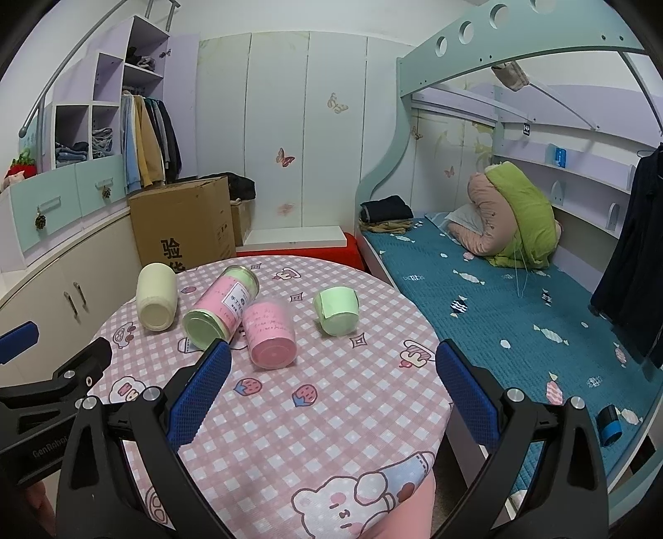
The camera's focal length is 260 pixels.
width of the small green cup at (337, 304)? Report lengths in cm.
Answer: 5.6 centimetres
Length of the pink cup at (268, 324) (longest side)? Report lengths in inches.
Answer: 3.4 inches
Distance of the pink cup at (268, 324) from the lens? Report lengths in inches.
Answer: 11.1 inches
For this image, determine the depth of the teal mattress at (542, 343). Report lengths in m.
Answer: 0.641 metres
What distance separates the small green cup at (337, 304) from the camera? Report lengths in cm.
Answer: 32.7 centimetres
